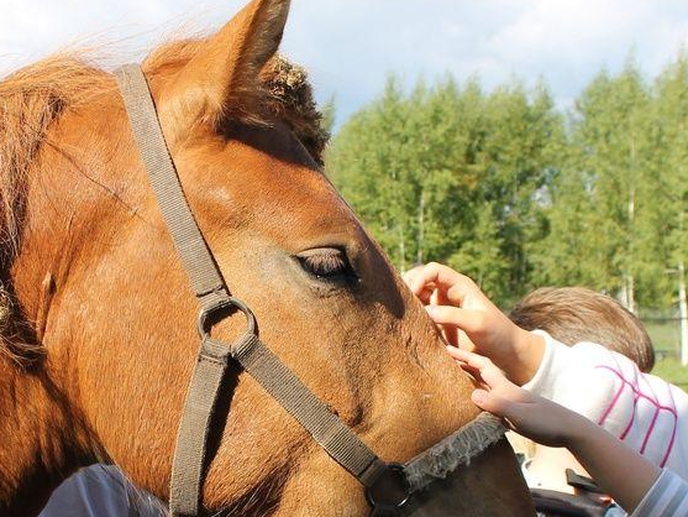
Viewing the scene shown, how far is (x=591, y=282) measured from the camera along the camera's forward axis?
36515 millimetres

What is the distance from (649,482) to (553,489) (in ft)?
4.24

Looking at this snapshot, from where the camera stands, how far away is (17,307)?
1.62 metres

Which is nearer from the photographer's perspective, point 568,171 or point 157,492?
point 157,492

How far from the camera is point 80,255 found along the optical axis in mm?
1655

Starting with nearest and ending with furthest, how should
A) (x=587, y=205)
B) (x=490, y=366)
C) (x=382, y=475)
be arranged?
(x=382, y=475)
(x=490, y=366)
(x=587, y=205)

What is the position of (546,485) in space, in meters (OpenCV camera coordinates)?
(0.62, 0.70, 3.12)

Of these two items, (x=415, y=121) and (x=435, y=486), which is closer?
(x=435, y=486)

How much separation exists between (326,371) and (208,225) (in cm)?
32

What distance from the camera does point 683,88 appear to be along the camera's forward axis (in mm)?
39456

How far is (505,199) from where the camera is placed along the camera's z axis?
41.2 meters

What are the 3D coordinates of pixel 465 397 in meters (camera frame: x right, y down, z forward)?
(0.21, 0.24, 1.74)

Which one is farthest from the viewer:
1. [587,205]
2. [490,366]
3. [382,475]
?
[587,205]

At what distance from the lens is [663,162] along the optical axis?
36.6 meters

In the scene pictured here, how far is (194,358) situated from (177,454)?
16cm

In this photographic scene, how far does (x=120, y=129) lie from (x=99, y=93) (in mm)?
110

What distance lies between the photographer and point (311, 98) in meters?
1.95

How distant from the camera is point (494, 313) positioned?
7.05 feet

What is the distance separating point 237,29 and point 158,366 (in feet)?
1.93

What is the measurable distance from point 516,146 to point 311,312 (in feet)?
132

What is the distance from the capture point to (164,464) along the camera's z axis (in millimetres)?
1612

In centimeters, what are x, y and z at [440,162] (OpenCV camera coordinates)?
(358, -363, 3901)

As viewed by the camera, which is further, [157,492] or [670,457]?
[670,457]
